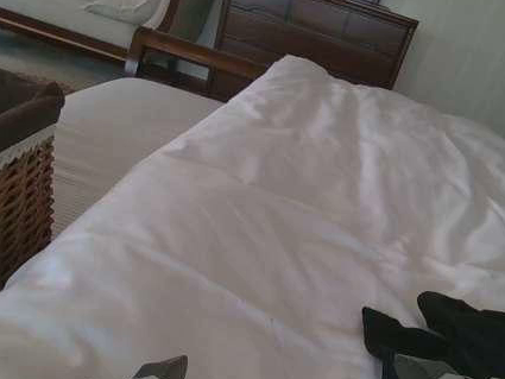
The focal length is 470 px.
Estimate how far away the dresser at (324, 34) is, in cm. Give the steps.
Actual size ~ 112.4 cm
Opposite edges: (224, 5), (403, 57)
Size in the image = sqrt((403 - 224)**2 + (57 - 5)**2) = 186 px
Distance = focal length * actual size / size in the image = 470 * 112.4 / 186 = 284.0 cm
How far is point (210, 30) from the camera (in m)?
3.153
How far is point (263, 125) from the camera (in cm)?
70.5
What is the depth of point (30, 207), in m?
0.500
